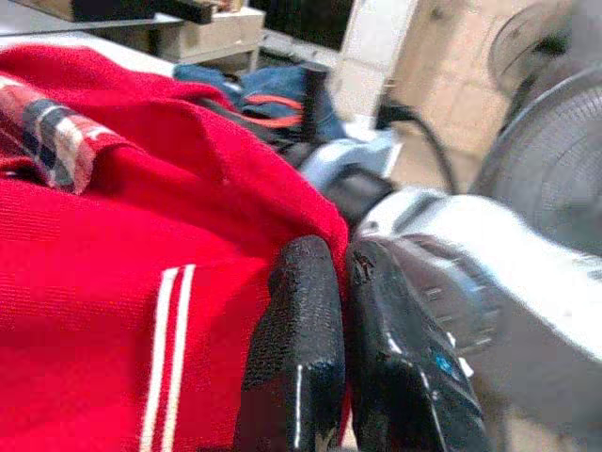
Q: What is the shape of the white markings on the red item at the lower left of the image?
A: The white markings are long, narrow, parallel stripes.
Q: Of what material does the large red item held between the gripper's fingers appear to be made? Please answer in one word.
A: Fabric
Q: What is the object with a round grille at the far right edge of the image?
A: It appears to be an electric fan.
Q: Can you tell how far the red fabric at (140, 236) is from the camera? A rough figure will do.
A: 12 cm
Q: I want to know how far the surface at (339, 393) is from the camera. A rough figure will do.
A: 6 cm
